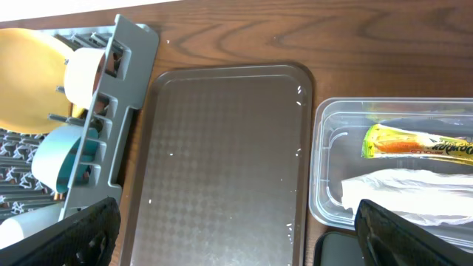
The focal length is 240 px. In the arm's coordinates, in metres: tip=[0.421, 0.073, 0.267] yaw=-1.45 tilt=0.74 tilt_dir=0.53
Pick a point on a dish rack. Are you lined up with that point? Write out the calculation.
Dish rack: at (128, 40)
Going straight down, the gripper lands at: (299, 199)
Error right in the image ≈ -0.272 m
Error up in the image ≈ 0.267 m
Image right, in the arm's axes = (cos(yaw), sin(yaw)) = (cos(-1.45), sin(-1.45)) = (0.121, -0.993)
Image up, in the arm's axes = (-sin(yaw), cos(yaw)) = (0.993, 0.121)
Move = error right · image right + error up · image up = -0.272 · (0.121, -0.993) + 0.267 · (0.993, 0.121) = (0.232, 0.302) m
Goal = tip + move = (0.421, 0.073) + (0.232, 0.302) = (0.653, 0.375) m
Distance to move = √(0.232² + 0.302²) = 0.381 m
Lined up (within 0.02 m)? 0.381 ≥ 0.02, so no
